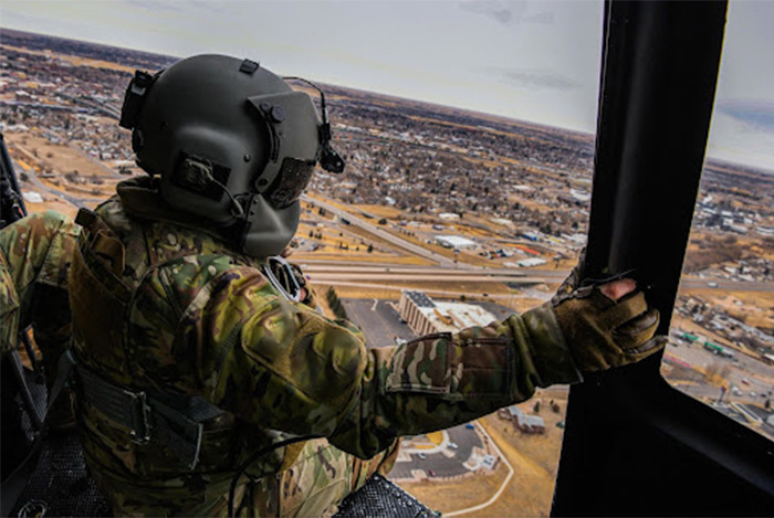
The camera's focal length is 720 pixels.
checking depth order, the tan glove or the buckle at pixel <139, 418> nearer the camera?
tan glove
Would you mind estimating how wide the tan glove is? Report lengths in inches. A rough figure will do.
5
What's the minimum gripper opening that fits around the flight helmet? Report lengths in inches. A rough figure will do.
10
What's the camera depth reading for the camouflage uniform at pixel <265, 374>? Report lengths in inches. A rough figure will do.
36
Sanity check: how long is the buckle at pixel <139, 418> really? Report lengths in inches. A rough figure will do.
3
